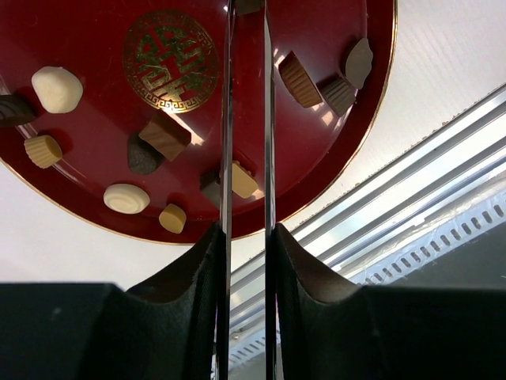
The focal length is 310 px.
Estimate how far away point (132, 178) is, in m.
0.27
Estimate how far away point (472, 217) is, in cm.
29.9
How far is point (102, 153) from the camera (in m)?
0.26
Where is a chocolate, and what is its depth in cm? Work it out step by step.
Location: (16, 112)
Edge pixels: (17, 96), (17, 125)
Apparent span = 125 - 96 = 29 px
True span ~ 2.2 cm
Depth = focal length * true span / apparent span = 310 * 2.2 / 29 = 23.5 cm
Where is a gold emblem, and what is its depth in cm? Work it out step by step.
Location: (171, 61)
Edge pixels: (123, 61), (218, 61)
Apparent span = 218 - 123 = 95 px
True span ~ 6.9 cm
Depth = focal length * true span / apparent span = 310 * 6.9 / 95 = 22.5 cm
